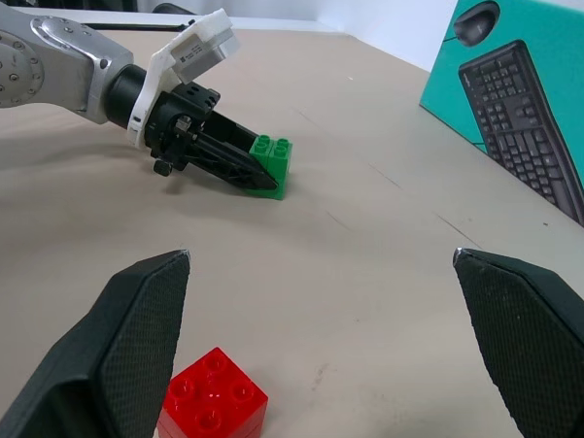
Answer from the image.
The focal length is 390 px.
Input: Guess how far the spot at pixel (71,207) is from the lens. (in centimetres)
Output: roughly 26.7 cm
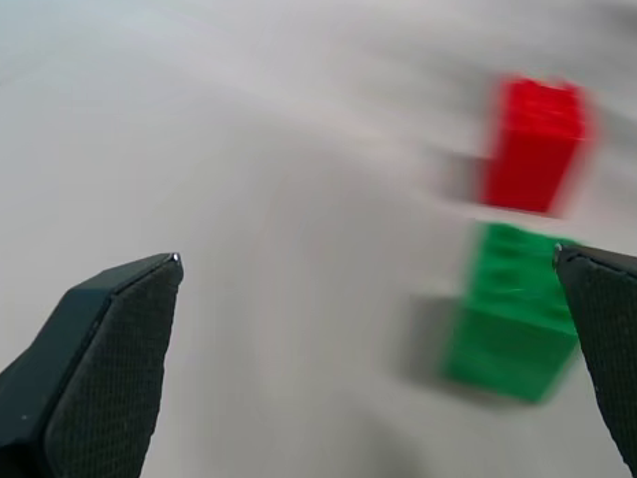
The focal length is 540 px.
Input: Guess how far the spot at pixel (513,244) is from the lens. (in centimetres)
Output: roughly 14.4 cm
